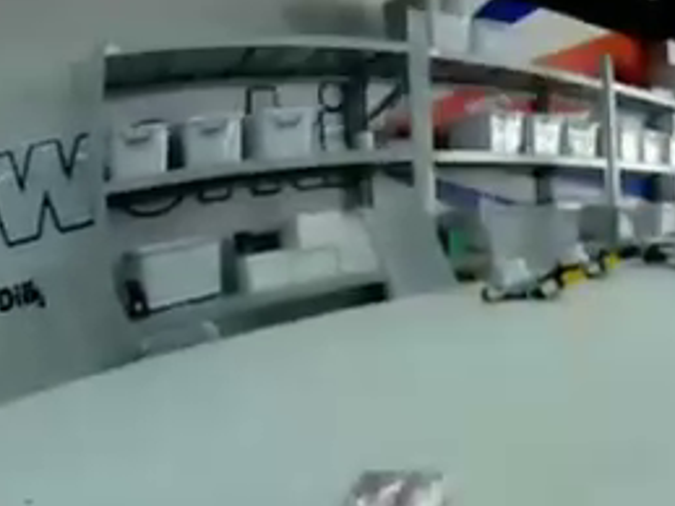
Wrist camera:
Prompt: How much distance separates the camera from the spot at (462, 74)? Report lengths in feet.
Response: 10.5

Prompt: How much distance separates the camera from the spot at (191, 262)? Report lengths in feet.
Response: 8.3

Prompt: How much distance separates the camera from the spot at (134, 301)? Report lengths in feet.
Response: 8.1

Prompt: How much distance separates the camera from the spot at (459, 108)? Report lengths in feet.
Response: 11.7

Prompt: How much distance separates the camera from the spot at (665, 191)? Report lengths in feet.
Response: 13.6

